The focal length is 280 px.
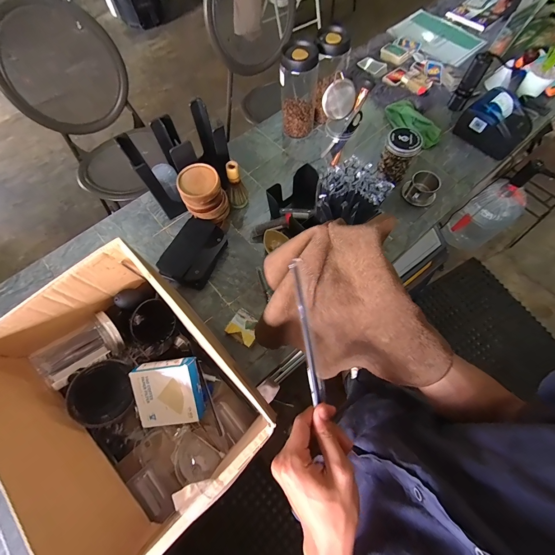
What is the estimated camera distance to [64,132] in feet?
3.797

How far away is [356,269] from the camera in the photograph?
33.8cm

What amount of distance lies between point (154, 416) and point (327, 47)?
98.8 centimetres

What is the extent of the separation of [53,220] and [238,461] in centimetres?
259.4

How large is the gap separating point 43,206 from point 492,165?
2832mm

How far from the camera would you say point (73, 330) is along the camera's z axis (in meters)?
0.538

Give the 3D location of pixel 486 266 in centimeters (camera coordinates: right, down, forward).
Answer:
(137.7, -7.0, 182.3)

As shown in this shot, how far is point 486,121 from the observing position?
32.45 inches

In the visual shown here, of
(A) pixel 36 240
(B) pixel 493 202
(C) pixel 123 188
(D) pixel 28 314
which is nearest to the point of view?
(D) pixel 28 314

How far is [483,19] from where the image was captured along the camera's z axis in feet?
3.717

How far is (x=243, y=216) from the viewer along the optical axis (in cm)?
80.6

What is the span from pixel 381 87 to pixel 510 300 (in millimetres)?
1553

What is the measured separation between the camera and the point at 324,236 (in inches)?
14.03

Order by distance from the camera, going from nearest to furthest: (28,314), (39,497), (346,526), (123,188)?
(346,526) < (39,497) < (28,314) < (123,188)

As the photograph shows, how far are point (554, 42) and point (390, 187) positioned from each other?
0.888 metres

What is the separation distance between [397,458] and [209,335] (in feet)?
0.965

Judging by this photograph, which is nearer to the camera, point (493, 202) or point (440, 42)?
point (440, 42)

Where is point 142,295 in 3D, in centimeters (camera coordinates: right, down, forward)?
(-28.1, 3.7, 57.5)

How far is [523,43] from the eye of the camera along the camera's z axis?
0.865 m

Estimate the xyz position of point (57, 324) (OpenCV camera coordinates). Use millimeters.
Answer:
(-407, 87, 510)

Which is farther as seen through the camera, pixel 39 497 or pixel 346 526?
pixel 39 497

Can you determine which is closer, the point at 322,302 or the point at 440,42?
the point at 322,302

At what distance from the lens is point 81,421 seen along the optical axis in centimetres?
48.7
